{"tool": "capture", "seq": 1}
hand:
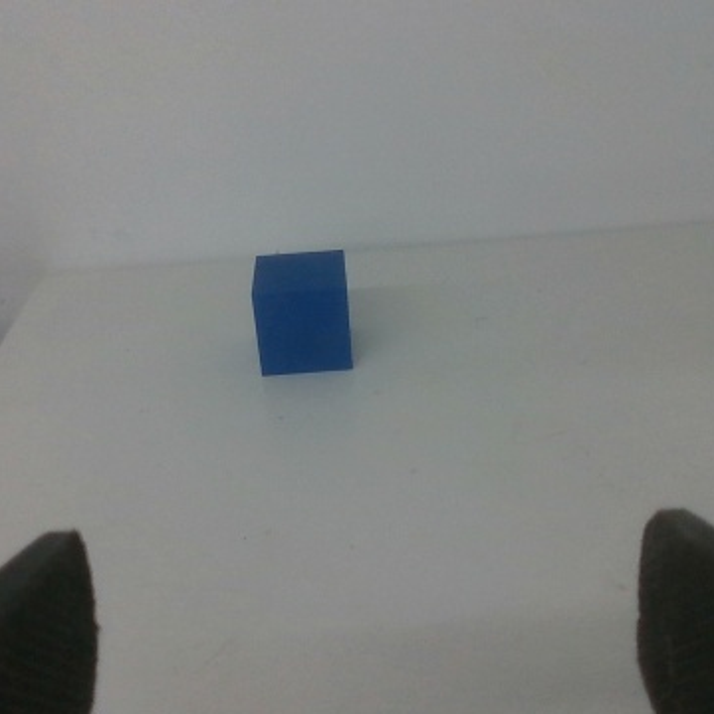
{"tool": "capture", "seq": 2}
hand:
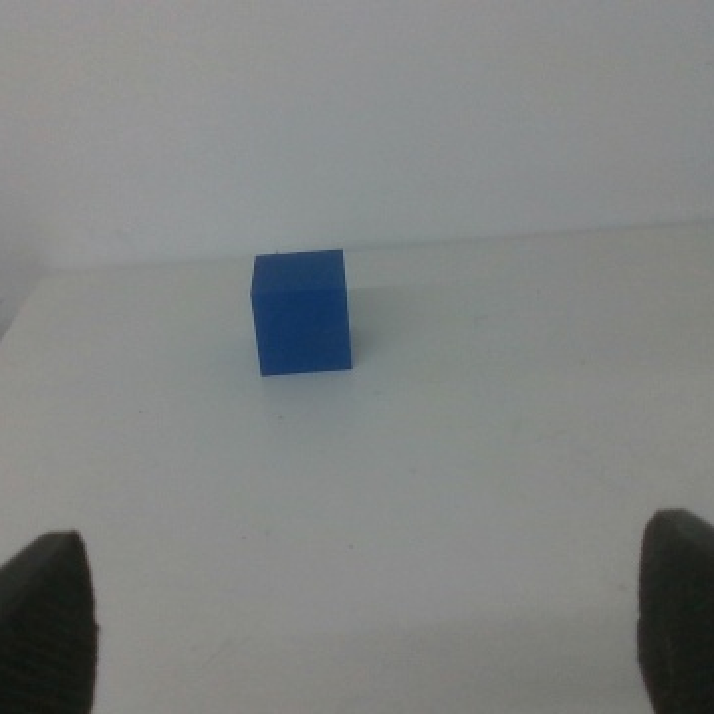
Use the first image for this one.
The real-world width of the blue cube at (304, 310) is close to 4.9 centimetres.
